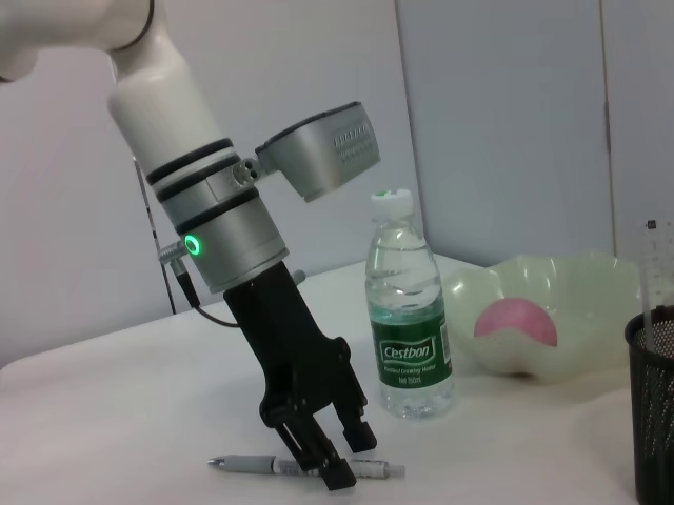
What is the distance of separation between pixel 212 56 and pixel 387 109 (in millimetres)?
265

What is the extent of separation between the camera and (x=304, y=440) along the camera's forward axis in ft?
1.279

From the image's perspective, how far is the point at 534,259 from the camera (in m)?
0.672

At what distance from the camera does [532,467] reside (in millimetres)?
421

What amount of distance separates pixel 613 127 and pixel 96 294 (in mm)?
654

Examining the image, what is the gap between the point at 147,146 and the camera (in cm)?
37.0

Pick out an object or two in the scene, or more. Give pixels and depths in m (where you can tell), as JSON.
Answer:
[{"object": "clear bottle", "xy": [409, 316]}, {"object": "pink peach", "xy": [516, 322], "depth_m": 0.523}]

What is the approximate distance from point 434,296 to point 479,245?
16.74 inches

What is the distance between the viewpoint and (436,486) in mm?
416

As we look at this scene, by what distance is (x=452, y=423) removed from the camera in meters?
0.488

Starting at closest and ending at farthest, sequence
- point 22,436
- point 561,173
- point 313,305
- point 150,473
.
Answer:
point 150,473 < point 22,436 < point 561,173 < point 313,305

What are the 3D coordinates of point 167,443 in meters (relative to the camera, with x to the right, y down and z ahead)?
(-0.145, 0.156, 0.529)

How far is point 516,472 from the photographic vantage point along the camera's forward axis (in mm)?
418

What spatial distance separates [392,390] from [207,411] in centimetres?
17.9

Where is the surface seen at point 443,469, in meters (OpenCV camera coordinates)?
(0.067, 0.146, 0.433)

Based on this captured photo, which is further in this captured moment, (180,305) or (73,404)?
(180,305)

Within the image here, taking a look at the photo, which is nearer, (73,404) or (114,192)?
(73,404)

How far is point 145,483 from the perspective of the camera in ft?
1.558
